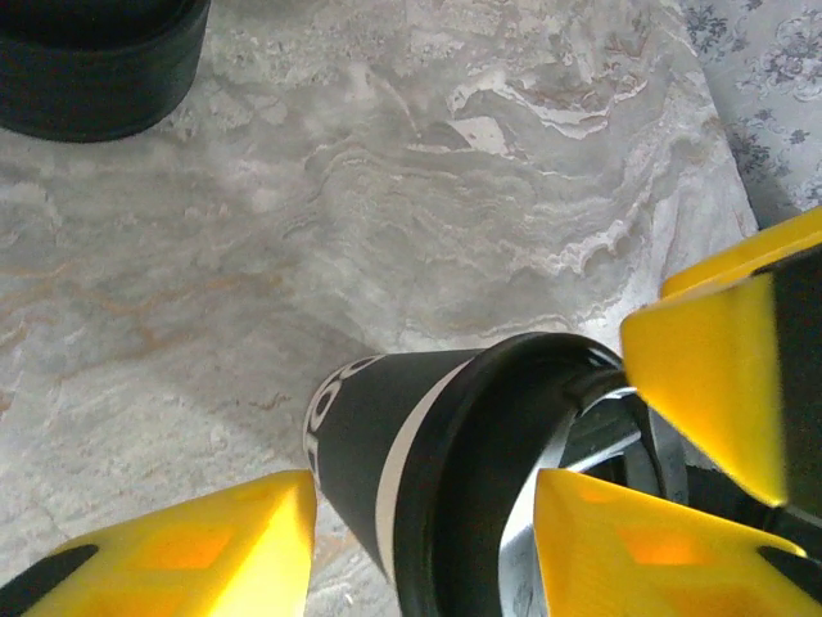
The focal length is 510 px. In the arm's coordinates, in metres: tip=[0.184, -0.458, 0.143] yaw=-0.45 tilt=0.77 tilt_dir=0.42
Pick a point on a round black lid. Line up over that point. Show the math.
Round black lid: pixel (478, 478)
Where the gripper would land: (257, 430)
Gap right in the image ~ 0.015 m
Gap up in the image ~ 0.001 m
Image right, in the arm's axes = (cos(yaw), sin(yaw)) = (cos(-0.45), sin(-0.45)) = (0.900, -0.435)
Image up, in the arm's axes = (-sin(yaw), cos(yaw)) = (0.435, 0.900)
Move = gap right * image right + gap up * image up = 0.015 * (0.900, -0.435) + 0.001 * (0.435, 0.900) = (0.014, -0.006) m
Goal = tip + move = (0.184, -0.458) + (0.014, -0.006) = (0.198, -0.464) m
Length of the move = sqrt(0.014**2 + (-0.006)**2) = 0.015 m
Lined up before the move (within 0.02 m)? 0.015 < 0.02, so yes
